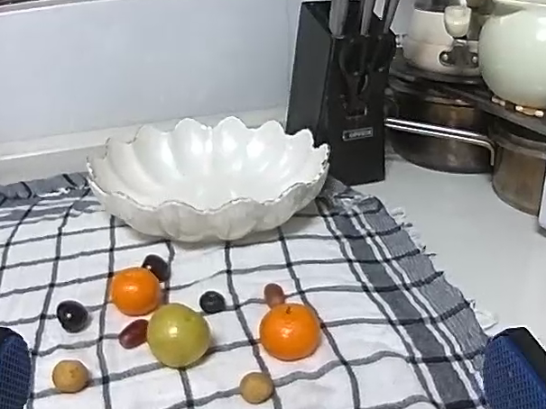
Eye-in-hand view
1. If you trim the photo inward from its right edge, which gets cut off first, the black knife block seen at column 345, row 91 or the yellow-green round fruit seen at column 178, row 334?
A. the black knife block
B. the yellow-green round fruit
A
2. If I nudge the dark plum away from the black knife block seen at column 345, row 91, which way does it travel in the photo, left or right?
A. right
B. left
B
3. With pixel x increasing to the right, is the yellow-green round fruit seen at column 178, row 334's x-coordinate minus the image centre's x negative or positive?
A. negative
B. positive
A
